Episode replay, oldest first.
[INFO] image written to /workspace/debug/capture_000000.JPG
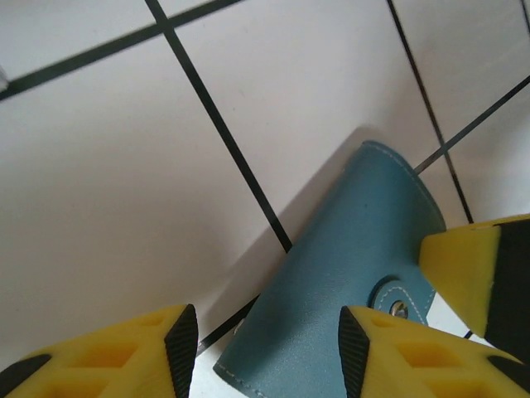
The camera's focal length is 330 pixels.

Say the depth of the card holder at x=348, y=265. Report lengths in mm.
It's 118 mm away.

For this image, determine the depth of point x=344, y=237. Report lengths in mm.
Somewhere near 119 mm.

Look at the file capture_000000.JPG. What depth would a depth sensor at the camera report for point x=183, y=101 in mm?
Roughly 110 mm.

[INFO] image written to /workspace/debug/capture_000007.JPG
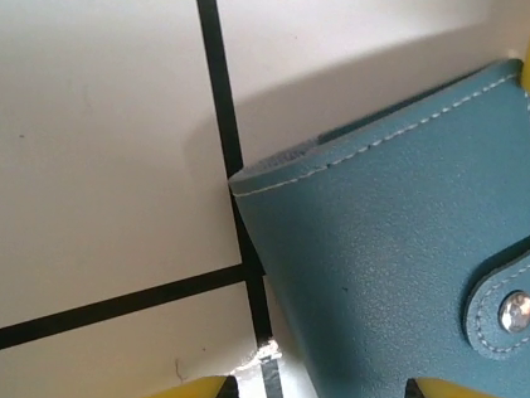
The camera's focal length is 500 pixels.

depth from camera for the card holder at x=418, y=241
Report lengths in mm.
Estimated at 98 mm.

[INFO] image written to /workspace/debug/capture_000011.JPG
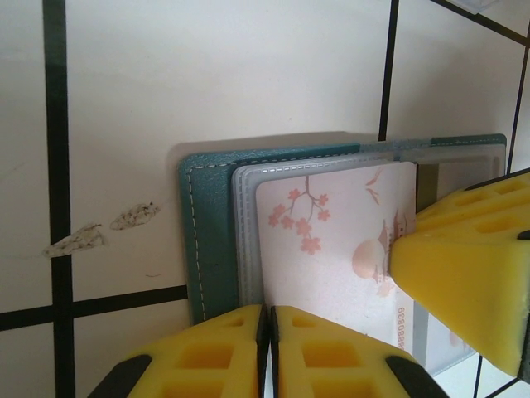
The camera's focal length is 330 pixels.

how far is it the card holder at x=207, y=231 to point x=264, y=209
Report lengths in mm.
My estimate is 16 mm.

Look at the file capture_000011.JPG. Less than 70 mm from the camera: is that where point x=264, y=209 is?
no

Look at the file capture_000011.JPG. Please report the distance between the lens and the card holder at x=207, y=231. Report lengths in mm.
Roughly 86 mm from the viewpoint.

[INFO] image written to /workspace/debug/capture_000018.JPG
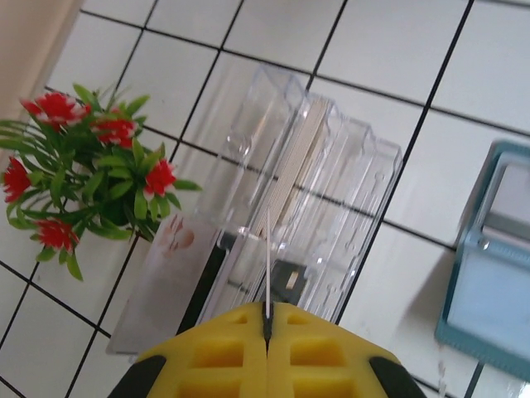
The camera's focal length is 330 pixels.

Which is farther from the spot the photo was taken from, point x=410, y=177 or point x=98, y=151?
Point x=410, y=177 is farther.

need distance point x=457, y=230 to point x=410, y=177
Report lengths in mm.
That's roughly 53 mm.

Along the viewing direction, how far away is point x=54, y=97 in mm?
Estimated at 173 mm.

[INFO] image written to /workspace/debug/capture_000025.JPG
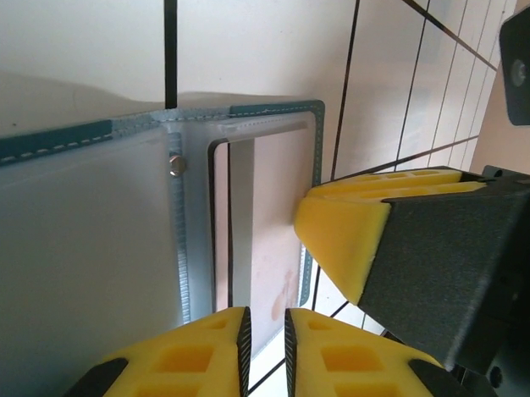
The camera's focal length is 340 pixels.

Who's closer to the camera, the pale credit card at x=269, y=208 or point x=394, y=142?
The pale credit card at x=269, y=208, I think.

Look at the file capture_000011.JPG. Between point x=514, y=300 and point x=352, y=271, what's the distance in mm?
My estimate is 41 mm.

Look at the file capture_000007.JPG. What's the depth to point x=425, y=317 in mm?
Point x=425, y=317 sits about 101 mm away.

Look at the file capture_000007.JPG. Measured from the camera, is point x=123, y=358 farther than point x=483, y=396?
yes

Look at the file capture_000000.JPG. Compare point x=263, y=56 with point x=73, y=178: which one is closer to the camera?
Point x=73, y=178 is nearer.

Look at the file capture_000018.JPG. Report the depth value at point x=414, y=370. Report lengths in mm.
240 mm or so.

